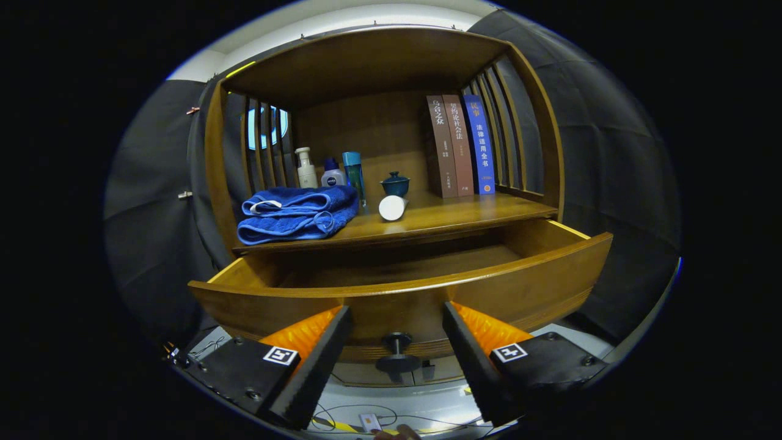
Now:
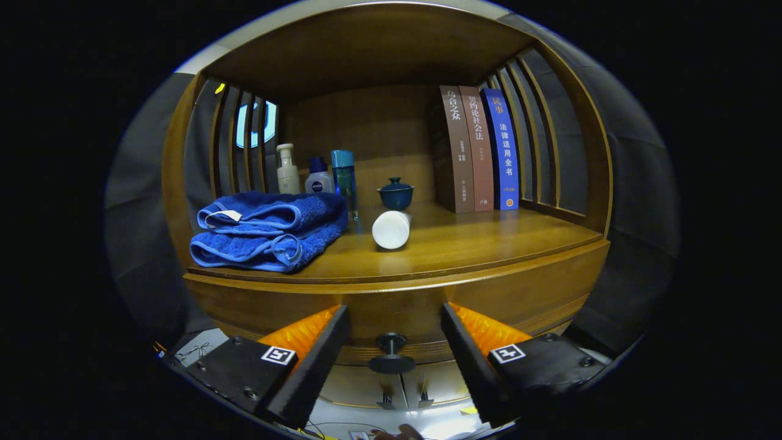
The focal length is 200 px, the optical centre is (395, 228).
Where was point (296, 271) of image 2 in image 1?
[330, 236]
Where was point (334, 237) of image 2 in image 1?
[351, 216]
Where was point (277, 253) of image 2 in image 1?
[317, 224]
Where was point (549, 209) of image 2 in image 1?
[518, 192]
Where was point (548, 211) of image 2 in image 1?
[518, 193]
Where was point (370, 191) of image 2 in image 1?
[374, 183]
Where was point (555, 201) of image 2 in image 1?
[523, 186]
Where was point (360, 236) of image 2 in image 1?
[368, 216]
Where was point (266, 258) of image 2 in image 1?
[306, 231]
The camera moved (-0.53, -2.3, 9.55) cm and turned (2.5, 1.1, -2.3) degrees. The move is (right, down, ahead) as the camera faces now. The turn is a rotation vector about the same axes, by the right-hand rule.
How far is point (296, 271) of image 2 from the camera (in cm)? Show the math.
In image 1: (330, 236)
Lens distortion: too large to triangulate
Depth by eye ≈ 15.9 cm
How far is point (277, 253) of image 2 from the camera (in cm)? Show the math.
In image 1: (317, 224)
Lens distortion: too large to triangulate
Depth by eye ≈ 14.6 cm
